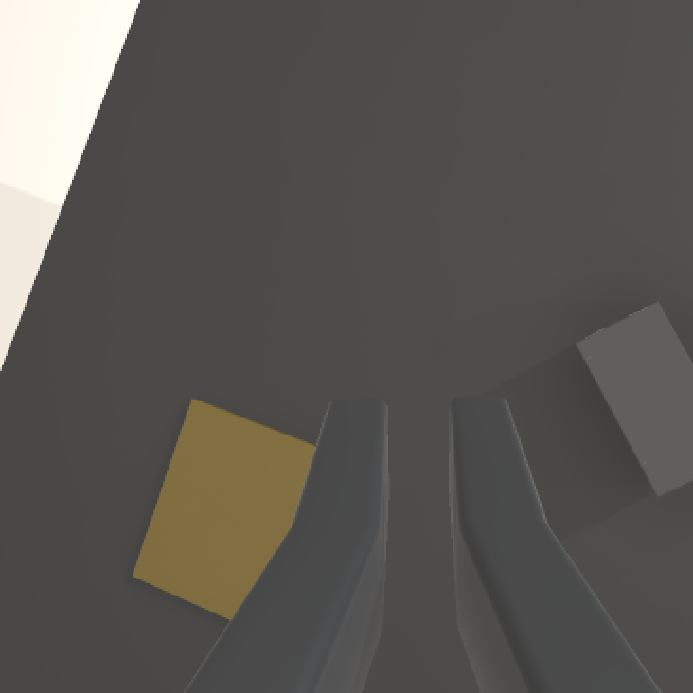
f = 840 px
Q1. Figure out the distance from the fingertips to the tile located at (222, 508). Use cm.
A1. 33.7

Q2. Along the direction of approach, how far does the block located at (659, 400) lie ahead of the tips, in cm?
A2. 21.2

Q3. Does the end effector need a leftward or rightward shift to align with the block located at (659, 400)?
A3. right

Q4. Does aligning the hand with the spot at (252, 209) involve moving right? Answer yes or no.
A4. No.

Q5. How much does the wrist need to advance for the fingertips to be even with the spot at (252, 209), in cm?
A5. 31.9

